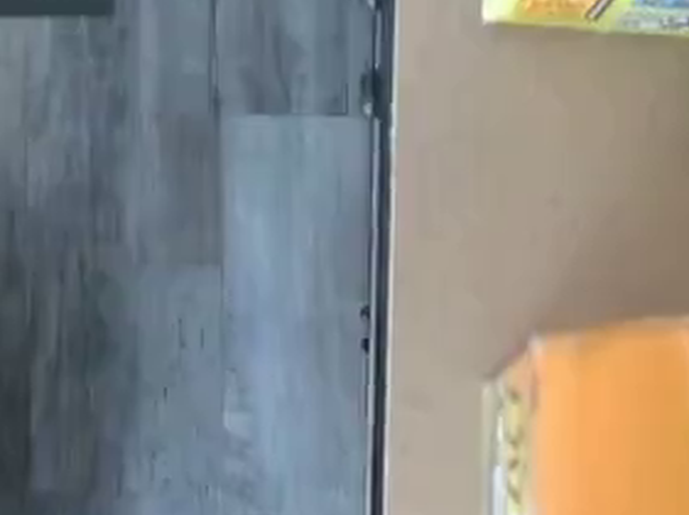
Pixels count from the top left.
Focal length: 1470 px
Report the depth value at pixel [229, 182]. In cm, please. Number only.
100.2
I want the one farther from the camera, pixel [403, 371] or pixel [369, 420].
pixel [369, 420]
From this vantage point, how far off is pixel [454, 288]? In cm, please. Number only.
25.8
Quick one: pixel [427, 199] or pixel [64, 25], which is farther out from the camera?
pixel [64, 25]
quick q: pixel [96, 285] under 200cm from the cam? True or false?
true
